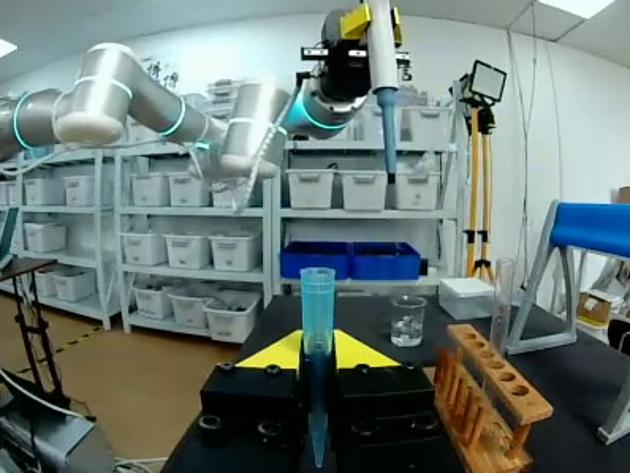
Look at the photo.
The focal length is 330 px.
- Estimate depth: the test tube located at (499, 306).
- Its depth is about 31 cm.
- Depth to the point at (478, 15), please.
- It's 213 cm away.
- Looking at this photo, what's the depth of the point at (496, 54)?
- The point at (496, 54) sits about 230 cm away.
- Looking at this photo, what's the depth of the point at (475, 456)?
- I'd estimate 26 cm.
- Depth to the point at (56, 208), please.
- Looks like 214 cm.
- From where this photo was taken, how far away is the point at (166, 410)?
- That's 138 cm.
- Does the point at (420, 98) or the point at (390, 81) sit farther from the camera?
- The point at (420, 98) is further.
